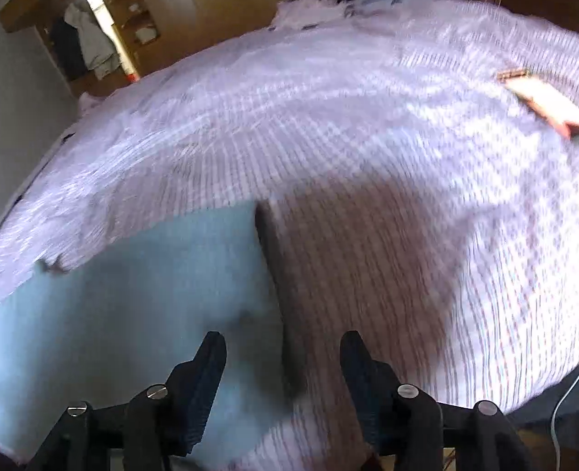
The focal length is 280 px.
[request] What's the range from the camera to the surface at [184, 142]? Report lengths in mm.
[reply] Approximately 333mm
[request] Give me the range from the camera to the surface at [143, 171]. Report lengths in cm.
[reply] Approximately 31.7cm
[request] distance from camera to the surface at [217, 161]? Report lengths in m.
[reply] Approximately 0.268m
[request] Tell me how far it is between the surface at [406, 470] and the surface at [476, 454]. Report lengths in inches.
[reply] Approximately 0.9in
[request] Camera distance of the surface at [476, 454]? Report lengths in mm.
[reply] Approximately 41mm
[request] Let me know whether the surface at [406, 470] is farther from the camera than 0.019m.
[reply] Yep
